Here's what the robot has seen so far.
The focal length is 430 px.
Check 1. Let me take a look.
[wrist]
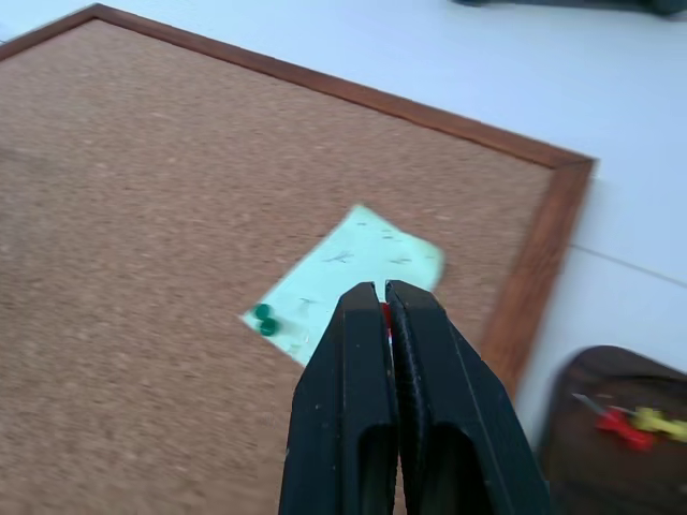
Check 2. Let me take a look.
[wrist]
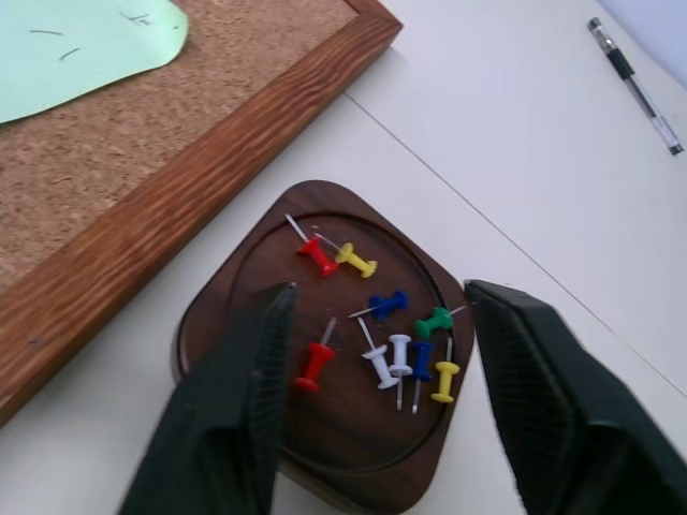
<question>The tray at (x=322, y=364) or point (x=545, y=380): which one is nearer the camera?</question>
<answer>Checking the tray at (x=322, y=364) against point (x=545, y=380), the one with less depth is point (x=545, y=380).</answer>
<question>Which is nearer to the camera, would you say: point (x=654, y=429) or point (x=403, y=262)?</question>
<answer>Looking at point (x=654, y=429) and point (x=403, y=262), the camera sits closer to point (x=654, y=429).</answer>
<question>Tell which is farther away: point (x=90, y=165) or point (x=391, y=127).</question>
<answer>Of point (x=90, y=165) and point (x=391, y=127), the camera is farther from point (x=391, y=127).</answer>
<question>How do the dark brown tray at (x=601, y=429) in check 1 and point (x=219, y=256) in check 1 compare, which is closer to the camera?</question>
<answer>The dark brown tray at (x=601, y=429) in check 1 and point (x=219, y=256) in check 1 differ in depth, and the closer of them is the dark brown tray at (x=601, y=429) in check 1.</answer>
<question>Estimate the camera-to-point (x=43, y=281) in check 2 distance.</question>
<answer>From the lens, point (x=43, y=281) in check 2 is about 3.8 inches away.</answer>
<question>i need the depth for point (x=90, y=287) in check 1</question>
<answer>The distance from the camera to point (x=90, y=287) in check 1 is 6.7 inches.</answer>
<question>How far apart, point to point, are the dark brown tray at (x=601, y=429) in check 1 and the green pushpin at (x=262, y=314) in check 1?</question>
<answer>The distance separating the dark brown tray at (x=601, y=429) in check 1 and the green pushpin at (x=262, y=314) in check 1 is roughly 4.8 inches.</answer>
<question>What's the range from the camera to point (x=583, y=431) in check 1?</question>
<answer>Point (x=583, y=431) in check 1 is at a depth of 5.4 inches.</answer>
